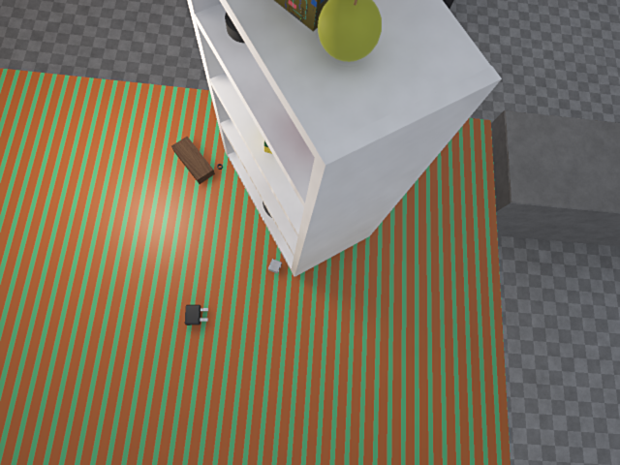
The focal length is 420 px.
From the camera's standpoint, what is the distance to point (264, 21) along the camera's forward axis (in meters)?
0.43

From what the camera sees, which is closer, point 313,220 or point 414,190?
point 313,220

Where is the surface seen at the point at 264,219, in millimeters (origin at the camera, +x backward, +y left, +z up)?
(-1006, 108, 31)

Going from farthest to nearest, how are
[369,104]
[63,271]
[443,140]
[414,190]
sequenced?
[414,190] > [63,271] > [443,140] > [369,104]

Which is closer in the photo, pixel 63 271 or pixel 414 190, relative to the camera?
pixel 63 271

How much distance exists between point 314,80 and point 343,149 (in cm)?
7.9

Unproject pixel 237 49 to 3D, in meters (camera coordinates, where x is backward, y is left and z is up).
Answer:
(-0.595, 0.102, 0.258)

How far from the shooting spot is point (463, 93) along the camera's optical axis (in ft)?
1.40

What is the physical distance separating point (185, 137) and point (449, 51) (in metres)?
0.75

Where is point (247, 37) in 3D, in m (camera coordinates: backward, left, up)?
(-0.425, 0.063, 0.197)

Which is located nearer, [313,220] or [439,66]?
[439,66]

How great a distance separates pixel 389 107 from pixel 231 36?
1.001 feet

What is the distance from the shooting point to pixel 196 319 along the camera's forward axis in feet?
3.03

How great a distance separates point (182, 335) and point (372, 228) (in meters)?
0.48

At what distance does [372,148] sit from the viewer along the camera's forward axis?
421 mm

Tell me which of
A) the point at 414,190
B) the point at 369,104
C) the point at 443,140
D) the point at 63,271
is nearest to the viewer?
the point at 369,104

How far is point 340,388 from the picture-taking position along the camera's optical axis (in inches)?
36.74

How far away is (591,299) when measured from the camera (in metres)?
1.88

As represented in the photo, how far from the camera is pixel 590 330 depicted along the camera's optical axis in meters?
1.84

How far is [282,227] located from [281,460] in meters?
0.49

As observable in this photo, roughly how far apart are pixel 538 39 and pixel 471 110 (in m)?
2.22

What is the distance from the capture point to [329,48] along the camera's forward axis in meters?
0.40

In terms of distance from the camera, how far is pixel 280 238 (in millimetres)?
996
